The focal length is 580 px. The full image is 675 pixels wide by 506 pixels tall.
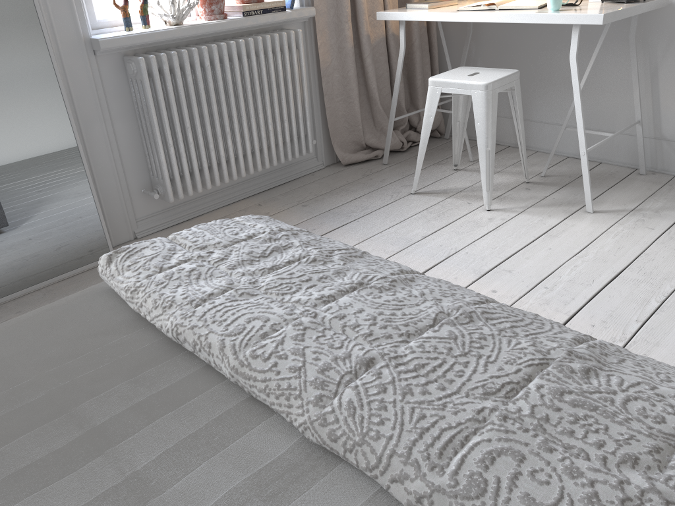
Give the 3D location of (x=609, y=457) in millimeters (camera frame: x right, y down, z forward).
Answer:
(243, 184, 522)

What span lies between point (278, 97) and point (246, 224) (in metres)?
1.81

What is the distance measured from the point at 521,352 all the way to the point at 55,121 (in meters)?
1.98

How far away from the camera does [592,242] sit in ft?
7.24

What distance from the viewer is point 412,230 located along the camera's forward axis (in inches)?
94.6

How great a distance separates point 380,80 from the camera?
10.3 ft

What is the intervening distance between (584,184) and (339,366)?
2.06 m

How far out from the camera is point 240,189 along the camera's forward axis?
287cm

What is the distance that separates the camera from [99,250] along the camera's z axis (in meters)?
2.32

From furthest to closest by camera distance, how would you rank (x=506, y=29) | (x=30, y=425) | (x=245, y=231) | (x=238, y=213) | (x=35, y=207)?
(x=506, y=29) > (x=238, y=213) > (x=35, y=207) > (x=245, y=231) > (x=30, y=425)

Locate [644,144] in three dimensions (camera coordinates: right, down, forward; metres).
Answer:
(1.47, -0.51, 2.80)

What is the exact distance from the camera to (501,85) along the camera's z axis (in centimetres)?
244

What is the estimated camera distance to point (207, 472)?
0.61 metres

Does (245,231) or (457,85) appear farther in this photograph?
(457,85)

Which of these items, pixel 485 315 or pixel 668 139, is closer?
pixel 485 315

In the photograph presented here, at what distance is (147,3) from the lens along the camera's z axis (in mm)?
2279

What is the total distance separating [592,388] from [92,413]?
57cm

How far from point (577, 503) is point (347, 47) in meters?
2.74

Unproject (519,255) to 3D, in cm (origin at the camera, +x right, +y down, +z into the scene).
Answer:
(67, 2, 215)

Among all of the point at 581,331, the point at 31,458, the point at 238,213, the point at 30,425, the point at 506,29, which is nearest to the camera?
the point at 31,458

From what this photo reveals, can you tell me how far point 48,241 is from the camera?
7.15ft

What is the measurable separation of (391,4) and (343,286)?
2599 mm

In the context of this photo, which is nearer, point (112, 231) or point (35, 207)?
point (35, 207)
